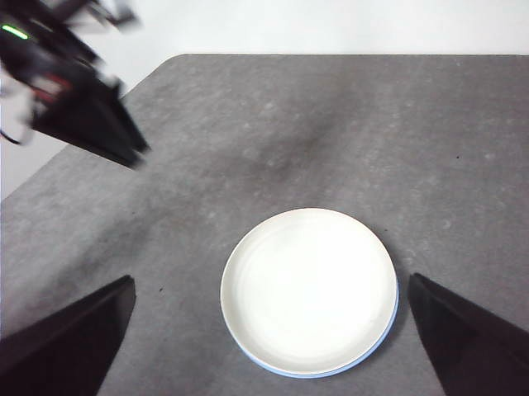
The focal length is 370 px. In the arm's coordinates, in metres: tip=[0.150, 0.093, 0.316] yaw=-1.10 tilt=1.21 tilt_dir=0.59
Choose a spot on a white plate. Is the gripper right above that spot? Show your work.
White plate: pixel (307, 289)
Going straight down, the gripper lands: below the picture
Offset right in the picture: about -0.039 m
Offset up in the picture: about 0.187 m
Picture right, in the arm's axes = (cos(yaw), sin(yaw)) = (cos(-1.10), sin(-1.10)) = (0.454, -0.891)
Picture up, in the arm's axes = (-sin(yaw), cos(yaw)) = (0.891, 0.454)
Move = offset right * picture right + offset up * picture up = -0.039 * (0.454, -0.891) + 0.187 * (0.891, 0.454) = (0.149, 0.120) m
Goal = tip + move = (0.150, 0.093) + (0.149, 0.120) = (0.299, 0.213) m
Length of the move = sqrt(0.149^2 + 0.120^2) = 0.191 m
Lined up (within 0.02 m)? 0.191 >= 0.02, so no
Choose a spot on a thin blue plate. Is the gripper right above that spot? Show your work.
Thin blue plate: pixel (388, 327)
Going straight down, the gripper lands: below the picture
Offset right in the picture: about 0.043 m
Offset up in the picture: about 0.123 m
Picture right, in the arm's axes = (cos(yaw), sin(yaw)) = (cos(-1.10), sin(-1.10)) = (0.454, -0.891)
Picture up, in the arm's axes = (-sin(yaw), cos(yaw)) = (0.891, 0.454)
Move = offset right * picture right + offset up * picture up = 0.043 * (0.454, -0.891) + 0.123 * (0.891, 0.454) = (0.129, 0.018) m
Goal = tip + move = (0.150, 0.093) + (0.129, 0.018) = (0.279, 0.111) m
Length of the move = sqrt(0.129^2 + 0.018^2) = 0.130 m
Lined up (within 0.02 m)? 0.130 >= 0.02, so no
